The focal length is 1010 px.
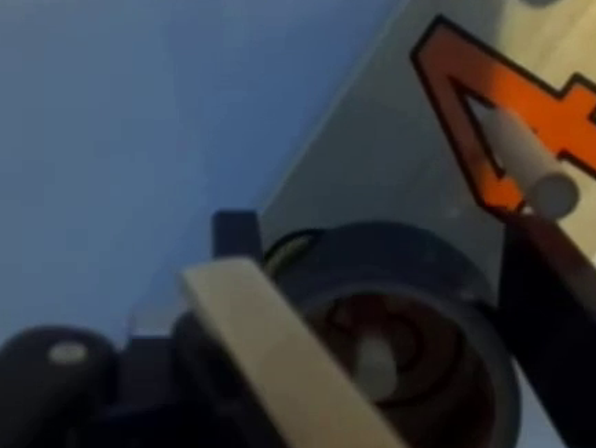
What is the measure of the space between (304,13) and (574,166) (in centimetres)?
5.5

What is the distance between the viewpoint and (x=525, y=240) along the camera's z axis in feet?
0.551

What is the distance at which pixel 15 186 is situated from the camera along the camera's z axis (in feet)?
0.657

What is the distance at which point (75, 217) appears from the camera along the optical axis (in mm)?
202

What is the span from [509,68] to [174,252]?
0.244ft

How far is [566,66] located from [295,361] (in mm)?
90

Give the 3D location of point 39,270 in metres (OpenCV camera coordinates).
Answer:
(-0.053, 0.010, 0.206)

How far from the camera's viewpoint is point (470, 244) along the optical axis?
0.615 feet

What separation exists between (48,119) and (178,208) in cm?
3.1

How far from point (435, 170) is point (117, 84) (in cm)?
6.3

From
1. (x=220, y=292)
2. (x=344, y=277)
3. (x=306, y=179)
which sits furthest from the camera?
(x=306, y=179)

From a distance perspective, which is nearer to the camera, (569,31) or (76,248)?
(569,31)

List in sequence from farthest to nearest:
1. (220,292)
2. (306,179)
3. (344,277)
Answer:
(306,179)
(344,277)
(220,292)

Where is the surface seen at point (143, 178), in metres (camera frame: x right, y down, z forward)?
(-0.031, -0.009, 0.198)

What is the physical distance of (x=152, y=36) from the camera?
0.190 m

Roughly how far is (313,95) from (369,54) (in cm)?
1.8

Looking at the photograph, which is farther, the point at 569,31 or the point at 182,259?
the point at 182,259

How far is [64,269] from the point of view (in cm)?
20.5

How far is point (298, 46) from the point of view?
7.44 inches

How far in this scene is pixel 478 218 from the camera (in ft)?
0.609

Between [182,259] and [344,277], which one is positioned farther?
[182,259]

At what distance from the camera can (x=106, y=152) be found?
197mm

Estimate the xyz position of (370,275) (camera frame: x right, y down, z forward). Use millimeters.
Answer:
(11, 8, 166)
